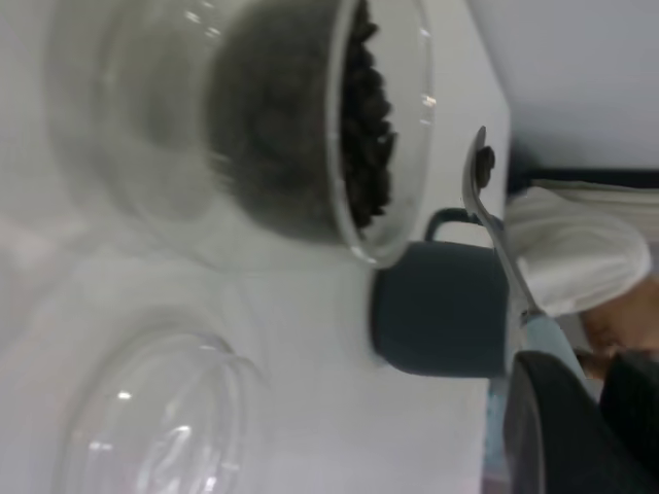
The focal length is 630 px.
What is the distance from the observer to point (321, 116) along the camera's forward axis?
0.513ft

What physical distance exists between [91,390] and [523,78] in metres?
0.747

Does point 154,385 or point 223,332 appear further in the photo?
point 223,332

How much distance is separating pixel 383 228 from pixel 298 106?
0.060m

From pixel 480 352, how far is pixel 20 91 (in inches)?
11.57

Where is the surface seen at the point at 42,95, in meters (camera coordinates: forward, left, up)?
(0.173, 0.080, 0.043)

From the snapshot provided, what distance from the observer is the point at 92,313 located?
194 millimetres

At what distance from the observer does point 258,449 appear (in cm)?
29.3

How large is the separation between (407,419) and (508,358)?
0.161 meters

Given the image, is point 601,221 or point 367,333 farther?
point 601,221

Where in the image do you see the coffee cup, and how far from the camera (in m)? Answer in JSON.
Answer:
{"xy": [258, 134], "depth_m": 0.174}

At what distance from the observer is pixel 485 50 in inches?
28.88

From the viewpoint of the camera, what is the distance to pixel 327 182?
0.166 m

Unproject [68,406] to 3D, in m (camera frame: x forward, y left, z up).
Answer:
(0.188, 0.079, -0.045)

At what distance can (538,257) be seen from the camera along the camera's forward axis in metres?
1.046

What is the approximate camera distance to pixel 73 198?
185mm

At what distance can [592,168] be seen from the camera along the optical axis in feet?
3.742

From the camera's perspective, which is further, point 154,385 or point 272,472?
point 272,472

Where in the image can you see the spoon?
[492, 221]
